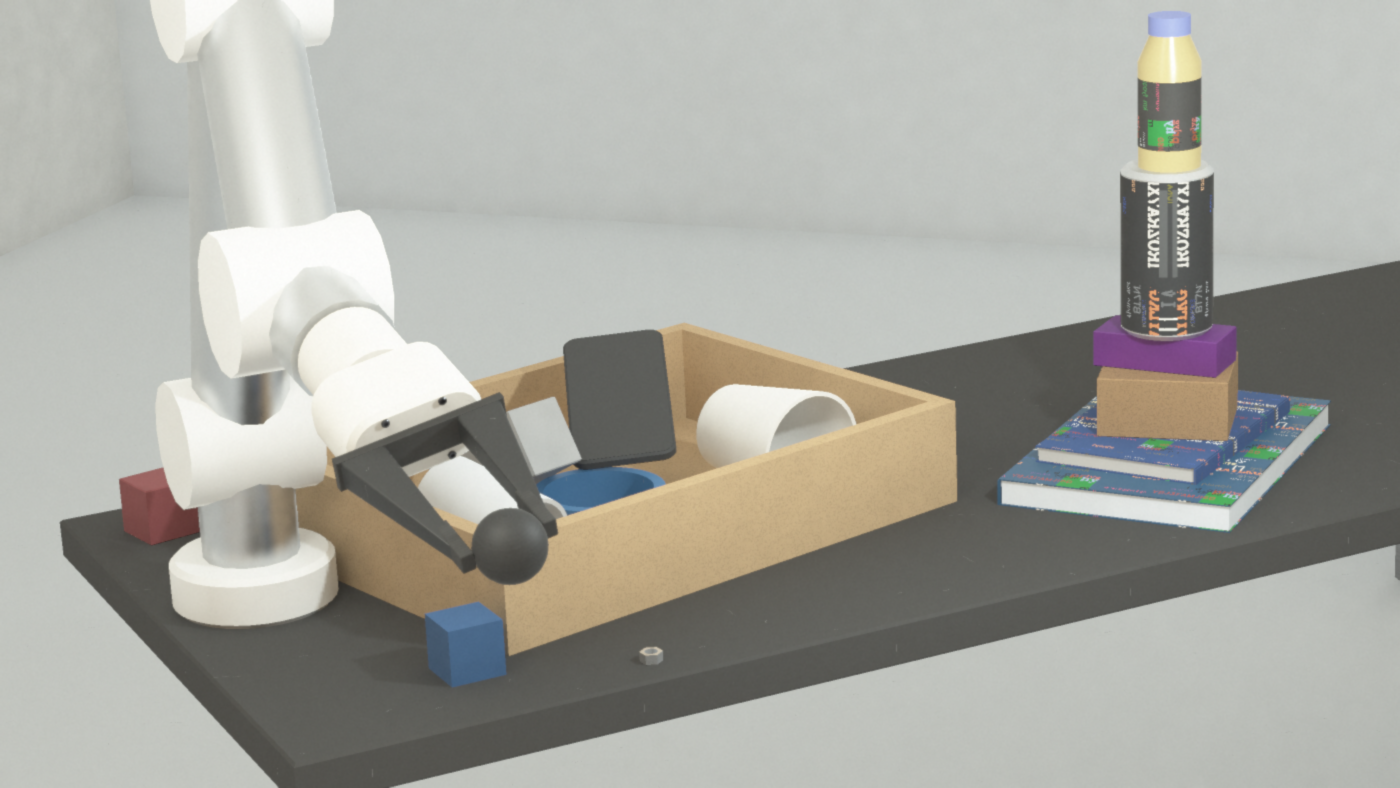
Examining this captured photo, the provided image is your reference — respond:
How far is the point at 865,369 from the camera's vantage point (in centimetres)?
254.1

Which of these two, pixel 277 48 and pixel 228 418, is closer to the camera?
pixel 277 48

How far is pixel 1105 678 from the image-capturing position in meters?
3.733

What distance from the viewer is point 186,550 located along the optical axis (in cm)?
209.8

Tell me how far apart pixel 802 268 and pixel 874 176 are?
10.98 inches

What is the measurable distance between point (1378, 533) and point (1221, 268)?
3.316 metres

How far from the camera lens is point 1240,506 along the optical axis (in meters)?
2.162

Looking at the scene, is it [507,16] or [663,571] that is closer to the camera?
[663,571]

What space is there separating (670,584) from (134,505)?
41.7 cm

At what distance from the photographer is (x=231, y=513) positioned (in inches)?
80.63

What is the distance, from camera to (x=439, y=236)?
5.907 m

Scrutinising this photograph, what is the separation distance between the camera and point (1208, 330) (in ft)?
7.371

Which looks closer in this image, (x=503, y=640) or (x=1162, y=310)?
(x=503, y=640)

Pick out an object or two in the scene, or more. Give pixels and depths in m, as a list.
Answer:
- cube [154, 509]: 2.207 m
- bottle [1169, 96]: 2.179 m

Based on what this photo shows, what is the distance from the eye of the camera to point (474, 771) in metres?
3.557

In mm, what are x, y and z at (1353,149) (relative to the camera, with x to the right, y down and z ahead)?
(1133, -424, 5397)

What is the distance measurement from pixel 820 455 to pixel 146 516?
483mm

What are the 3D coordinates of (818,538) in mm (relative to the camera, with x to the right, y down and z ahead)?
(82, 100, 2144)
